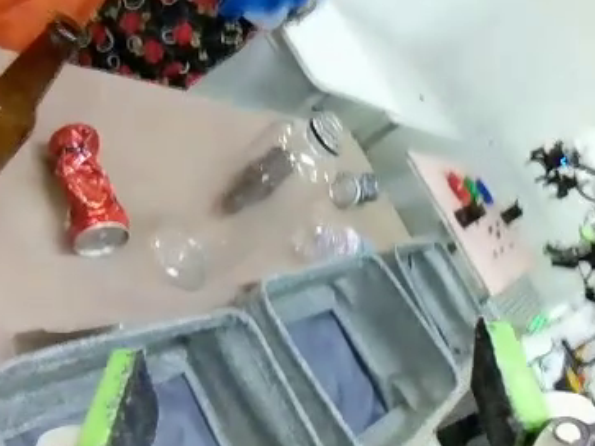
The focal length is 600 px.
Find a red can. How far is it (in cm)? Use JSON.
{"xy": [84, 187], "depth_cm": 51.8}
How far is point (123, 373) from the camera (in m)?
0.124
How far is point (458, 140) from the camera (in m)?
3.030
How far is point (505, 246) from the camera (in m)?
2.529
